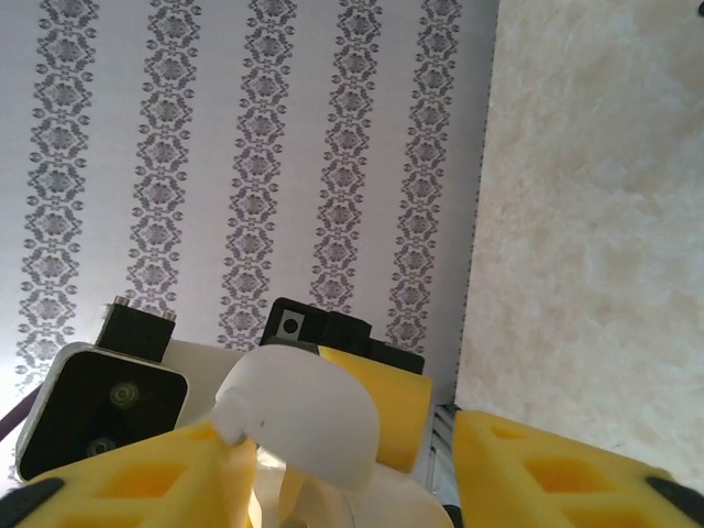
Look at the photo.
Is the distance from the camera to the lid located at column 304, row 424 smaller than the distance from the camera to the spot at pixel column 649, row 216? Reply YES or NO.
YES.
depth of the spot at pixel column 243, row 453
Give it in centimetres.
That's 8.5 centimetres.
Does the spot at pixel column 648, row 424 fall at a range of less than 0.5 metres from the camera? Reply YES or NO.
YES.
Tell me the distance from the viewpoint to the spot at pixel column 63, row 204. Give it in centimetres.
60.7 centimetres or so.
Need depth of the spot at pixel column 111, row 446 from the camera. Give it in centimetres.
It's about 14.0 centimetres away.
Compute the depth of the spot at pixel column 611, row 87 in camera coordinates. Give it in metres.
Around 0.422 metres.
